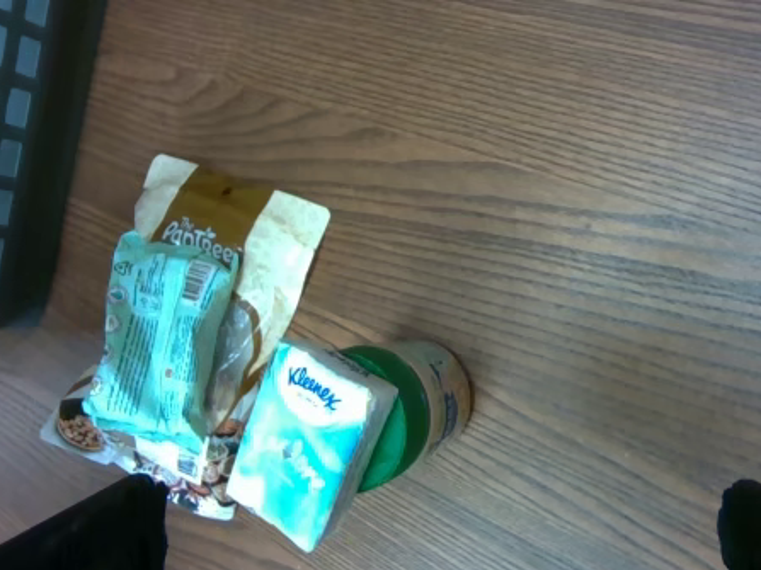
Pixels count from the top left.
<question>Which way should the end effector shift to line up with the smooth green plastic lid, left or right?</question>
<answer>My answer: left.</answer>
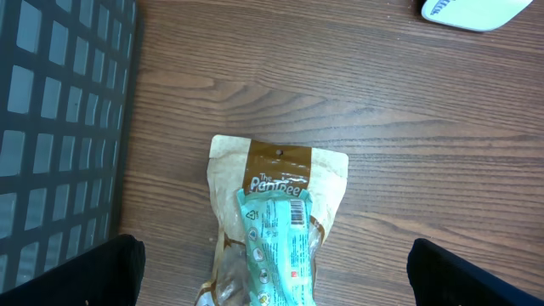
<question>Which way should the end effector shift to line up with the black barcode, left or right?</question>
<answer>My answer: right.</answer>
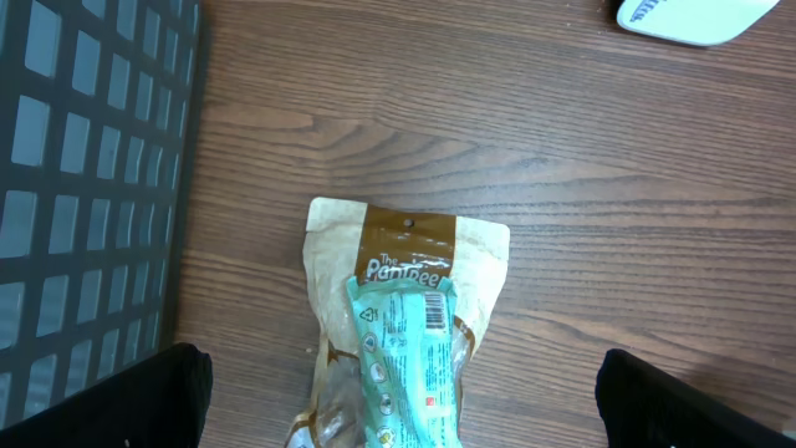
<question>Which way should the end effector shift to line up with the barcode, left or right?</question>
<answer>My answer: right.</answer>
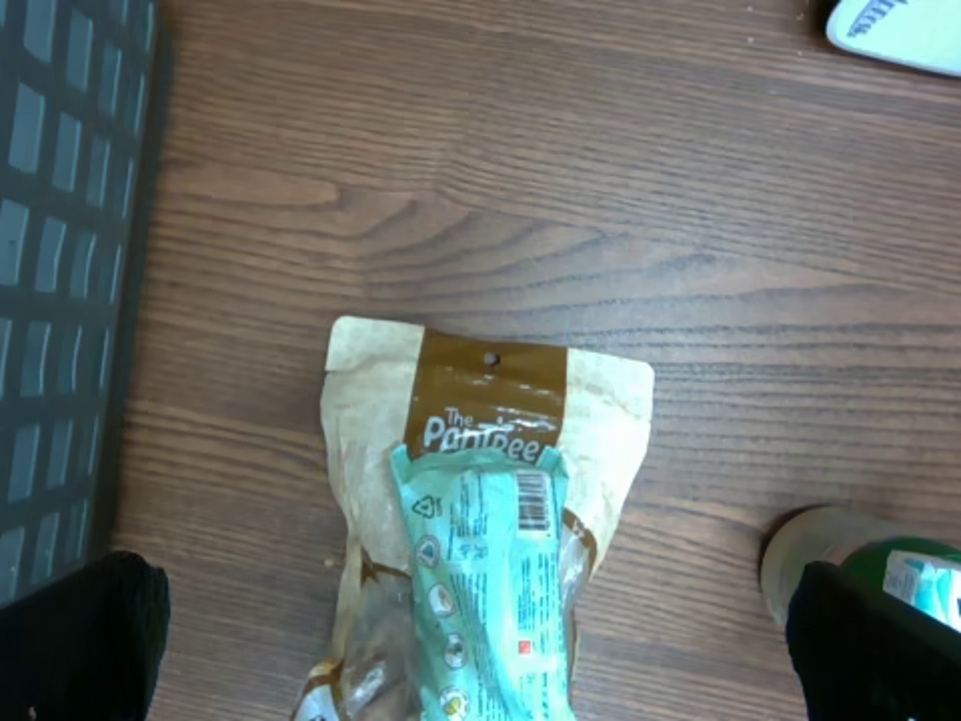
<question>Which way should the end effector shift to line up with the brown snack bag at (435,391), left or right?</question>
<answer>My answer: left.</answer>
